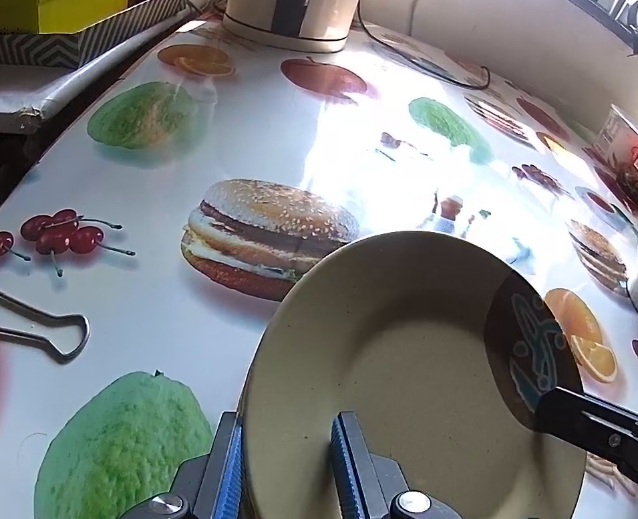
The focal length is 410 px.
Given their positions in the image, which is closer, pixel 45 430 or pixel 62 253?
pixel 45 430

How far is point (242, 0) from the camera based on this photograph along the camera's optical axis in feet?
1.22

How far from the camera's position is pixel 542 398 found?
14.5 centimetres

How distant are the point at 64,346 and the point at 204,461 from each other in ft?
0.33

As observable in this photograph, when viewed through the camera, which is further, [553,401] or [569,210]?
[569,210]

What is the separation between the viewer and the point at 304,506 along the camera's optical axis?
0.329ft

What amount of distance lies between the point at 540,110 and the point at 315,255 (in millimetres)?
565

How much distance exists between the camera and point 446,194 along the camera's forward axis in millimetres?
289

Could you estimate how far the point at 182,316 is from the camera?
0.562 feet

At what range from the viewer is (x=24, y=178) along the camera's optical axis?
0.20m

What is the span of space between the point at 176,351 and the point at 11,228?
4.72 inches

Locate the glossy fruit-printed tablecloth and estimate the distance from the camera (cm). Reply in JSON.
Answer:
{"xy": [355, 153], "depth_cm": 28.8}

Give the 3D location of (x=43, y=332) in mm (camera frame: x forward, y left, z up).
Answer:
(146, 119, -28)

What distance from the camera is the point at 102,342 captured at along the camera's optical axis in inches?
6.00

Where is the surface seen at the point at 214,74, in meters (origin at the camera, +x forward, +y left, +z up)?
(0.318, 0.085, 0.160)

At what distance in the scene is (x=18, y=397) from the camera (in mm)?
125

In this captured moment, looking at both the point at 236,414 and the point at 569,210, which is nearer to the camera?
the point at 236,414

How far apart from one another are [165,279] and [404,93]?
0.32 meters
